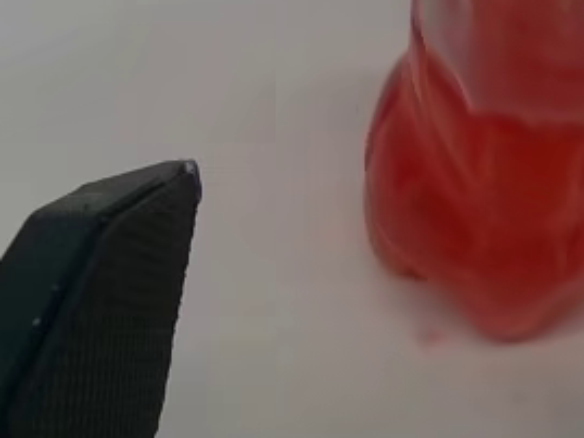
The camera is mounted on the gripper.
Seen from the camera, the surface at (493, 339) lies at a depth of 7.1 in.
The distance between the lens and the surface at (174, 183) is 3.9 in.
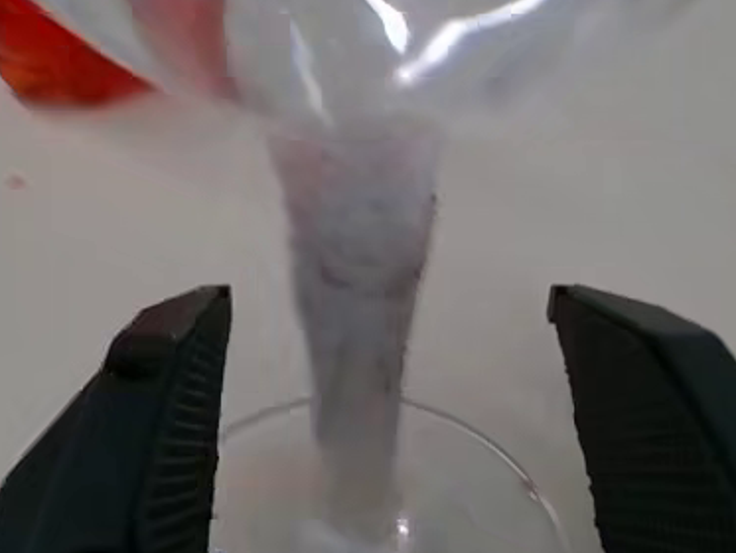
Seen from the camera, the stem at (358, 293) lies at a depth of 3.7 in.
The distance between the lens and the surface at (32, 457) is 2.6 in.
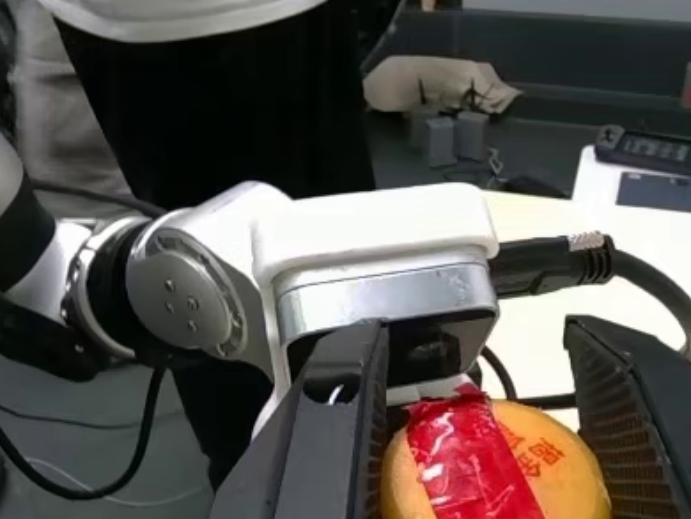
Seen from the camera, the surface at (64, 349) lies at a depth of 12.7 in.
The distance between the lens and the surface at (179, 275) is 10.5 in.
